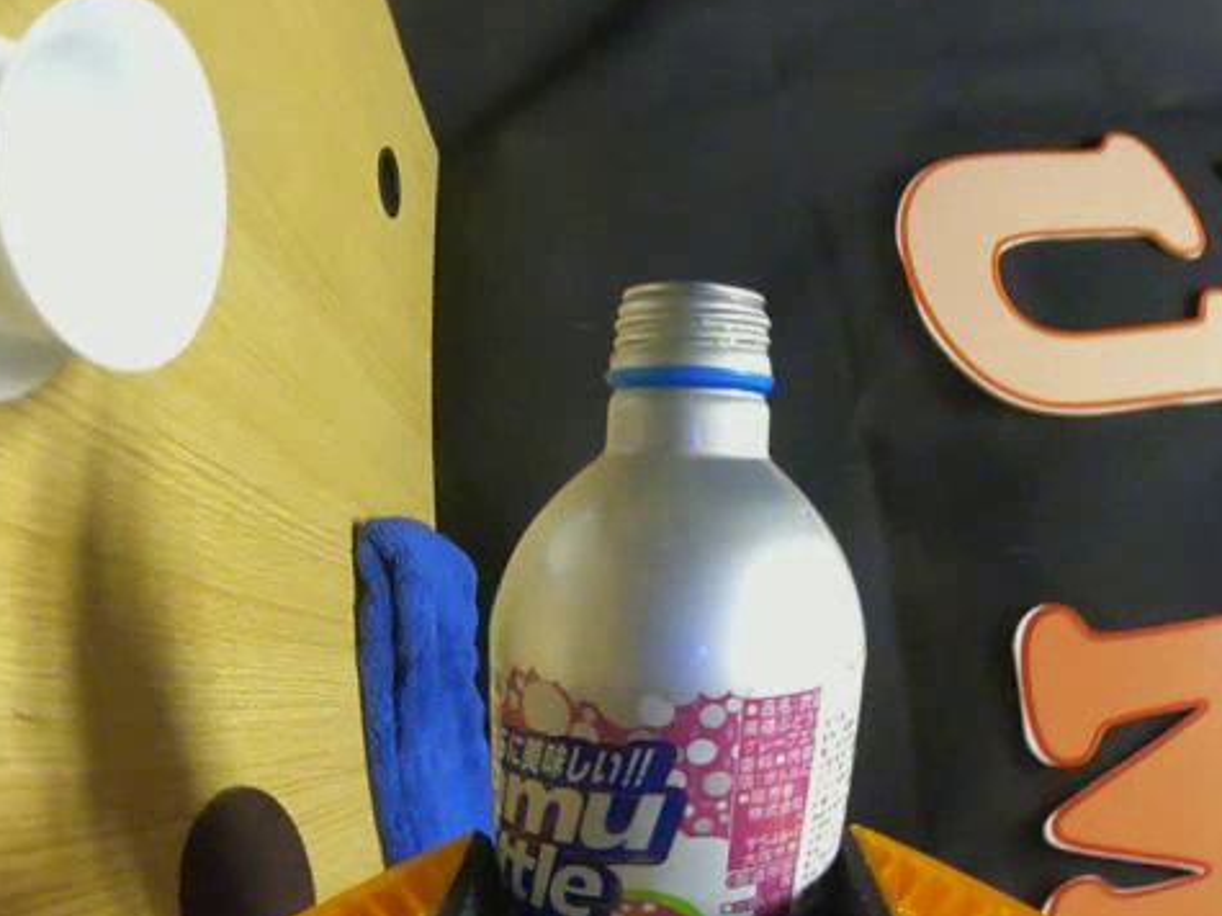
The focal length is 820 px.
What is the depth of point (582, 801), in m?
0.106
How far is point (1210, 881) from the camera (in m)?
0.362
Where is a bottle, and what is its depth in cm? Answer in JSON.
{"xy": [677, 744], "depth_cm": 10.3}
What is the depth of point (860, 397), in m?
0.517
